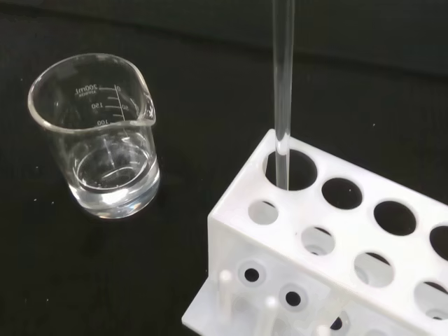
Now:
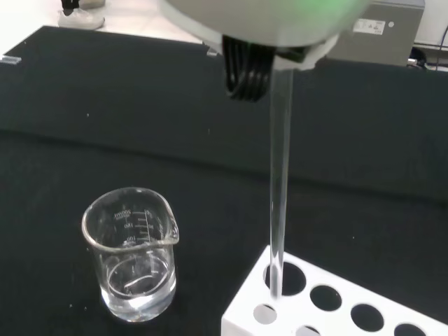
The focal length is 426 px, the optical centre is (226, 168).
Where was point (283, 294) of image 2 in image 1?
[288, 188]
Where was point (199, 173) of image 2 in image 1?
[190, 48]
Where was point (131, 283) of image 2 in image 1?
[105, 175]
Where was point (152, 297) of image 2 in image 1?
[130, 190]
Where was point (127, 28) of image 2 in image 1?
out of view
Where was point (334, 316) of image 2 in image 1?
[353, 215]
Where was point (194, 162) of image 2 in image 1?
[184, 35]
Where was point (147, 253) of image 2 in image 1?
[123, 139]
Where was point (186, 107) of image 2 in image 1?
out of view
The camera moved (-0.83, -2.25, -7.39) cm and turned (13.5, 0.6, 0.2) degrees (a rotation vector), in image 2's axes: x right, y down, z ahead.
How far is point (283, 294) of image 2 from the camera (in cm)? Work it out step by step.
In image 1: (288, 188)
Lens distortion: small
Without the rotation = (288, 188) rotated by (-13.5, -0.6, -0.2) degrees = (286, 291)
Parallax in x = 286 - 283 = 3 px, too small to triangulate
Estimated depth ≈ 29.7 cm
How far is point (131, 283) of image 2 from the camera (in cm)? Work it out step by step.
In image 1: (105, 175)
Lens distortion: small
Without the rotation = (105, 175) rotated by (-13.5, -0.6, -0.2) degrees = (96, 278)
Parallax in x = 96 - 131 = -35 px
Pixels from centre = 96 - 226 = -130 px
Depth = (focal length * move right - pixels from centre * move ahead) / parallax = (426 * (-0.83) - (-130) * (-7.39)) / (-35) = (-353.58 - 960.7) / (-35) = -1314.28 / (-35) = 37.6 cm
